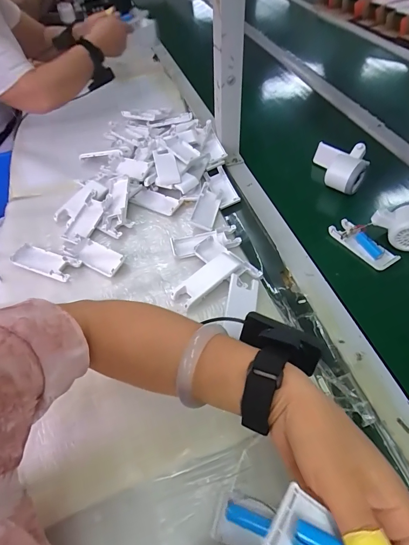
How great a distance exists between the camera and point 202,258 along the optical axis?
48.0 centimetres

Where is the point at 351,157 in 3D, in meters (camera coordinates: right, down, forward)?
(0.253, -0.198, 0.568)

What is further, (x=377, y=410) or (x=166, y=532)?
(x=377, y=410)

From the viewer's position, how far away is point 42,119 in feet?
2.542

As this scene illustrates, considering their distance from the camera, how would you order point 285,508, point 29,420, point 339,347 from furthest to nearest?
1. point 339,347
2. point 29,420
3. point 285,508

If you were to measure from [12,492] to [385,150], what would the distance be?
84.9cm

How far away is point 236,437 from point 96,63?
84.5 centimetres

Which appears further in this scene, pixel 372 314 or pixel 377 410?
pixel 372 314

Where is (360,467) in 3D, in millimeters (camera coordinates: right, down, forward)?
(93, 116, 197)

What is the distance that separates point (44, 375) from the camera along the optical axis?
23.7 cm

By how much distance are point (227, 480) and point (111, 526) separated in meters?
0.112

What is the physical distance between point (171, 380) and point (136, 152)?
1.662ft

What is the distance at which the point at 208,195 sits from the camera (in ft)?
1.878

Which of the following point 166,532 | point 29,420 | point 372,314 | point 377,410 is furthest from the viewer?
point 372,314

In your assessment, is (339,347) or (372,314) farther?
(372,314)

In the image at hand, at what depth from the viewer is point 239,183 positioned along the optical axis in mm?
621

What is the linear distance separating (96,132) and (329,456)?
0.743 m

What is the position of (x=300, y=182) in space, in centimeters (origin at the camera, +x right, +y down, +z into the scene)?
(19.5, -18.4, 67.1)

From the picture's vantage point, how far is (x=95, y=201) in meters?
0.549

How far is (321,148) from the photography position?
0.642 m

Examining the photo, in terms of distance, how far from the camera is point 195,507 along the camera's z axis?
308 mm

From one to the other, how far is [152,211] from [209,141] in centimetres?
21.5

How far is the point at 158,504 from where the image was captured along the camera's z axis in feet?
1.012
